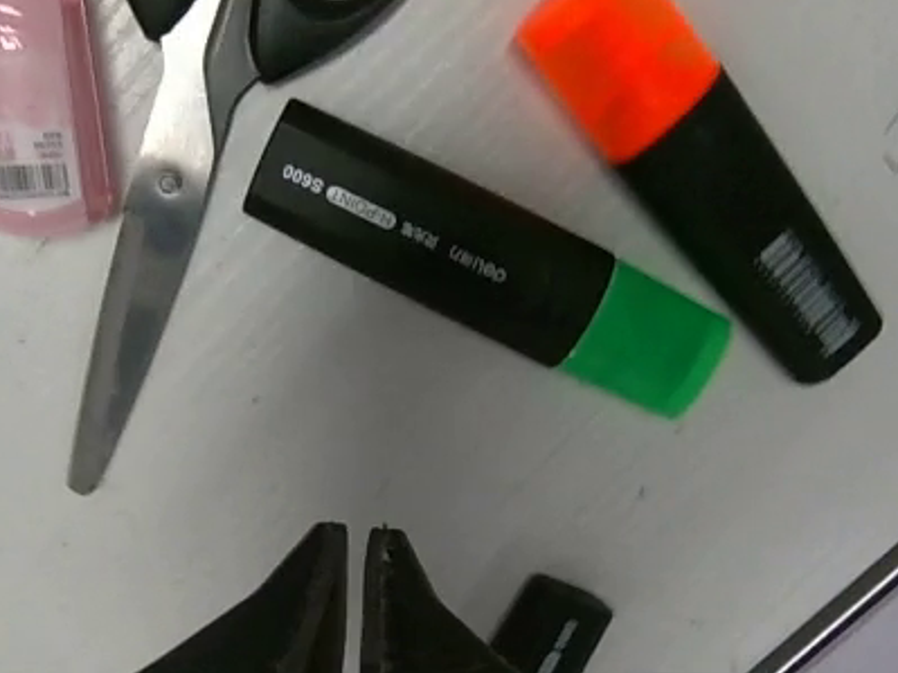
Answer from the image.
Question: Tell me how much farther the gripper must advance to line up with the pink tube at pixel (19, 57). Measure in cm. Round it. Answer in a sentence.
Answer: Moving straight along its axis, the tool tip reaches the level of the pink tube at pixel (19, 57) after 7cm.

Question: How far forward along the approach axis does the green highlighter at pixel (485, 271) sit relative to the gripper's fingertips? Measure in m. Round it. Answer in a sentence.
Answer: The forward distance from the fingertips along the tool axis to the green highlighter at pixel (485, 271) is 0.06m.

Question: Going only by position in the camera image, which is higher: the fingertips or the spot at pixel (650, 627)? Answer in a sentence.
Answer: In the camera image, the fingertips appear higher than the spot at pixel (650, 627).

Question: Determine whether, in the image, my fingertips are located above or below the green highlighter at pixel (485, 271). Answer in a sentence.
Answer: In the image, the fingertips are below the green highlighter at pixel (485, 271).

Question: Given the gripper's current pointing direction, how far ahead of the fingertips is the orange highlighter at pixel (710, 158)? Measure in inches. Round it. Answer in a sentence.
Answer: The fingertips would come level with the orange highlighter at pixel (710, 158) after a forward move of 3in.

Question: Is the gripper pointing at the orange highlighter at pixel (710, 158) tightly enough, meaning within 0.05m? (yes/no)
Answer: no

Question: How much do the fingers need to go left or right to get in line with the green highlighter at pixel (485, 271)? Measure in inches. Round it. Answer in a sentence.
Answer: Taken left-right from the claw, the green highlighter at pixel (485, 271) is located 1in to the right.

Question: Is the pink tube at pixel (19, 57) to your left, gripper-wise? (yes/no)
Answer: yes

